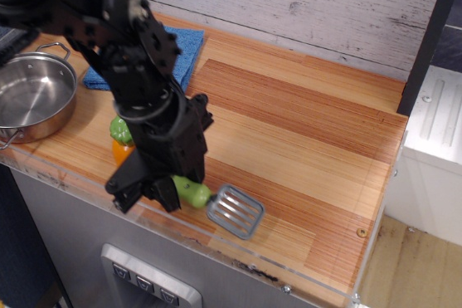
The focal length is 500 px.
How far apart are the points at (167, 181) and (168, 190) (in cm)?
1.0
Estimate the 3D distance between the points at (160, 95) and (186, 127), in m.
0.03
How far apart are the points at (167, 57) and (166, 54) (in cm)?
0.4
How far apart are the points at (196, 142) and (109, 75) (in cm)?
7.3
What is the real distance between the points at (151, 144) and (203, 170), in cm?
7.7
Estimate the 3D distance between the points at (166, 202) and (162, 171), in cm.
4.3
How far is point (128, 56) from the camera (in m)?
0.30
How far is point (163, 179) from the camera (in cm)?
35.7
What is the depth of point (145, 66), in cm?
29.5
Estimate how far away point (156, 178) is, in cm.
35.4
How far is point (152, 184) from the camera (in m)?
0.35
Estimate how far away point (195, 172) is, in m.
0.39
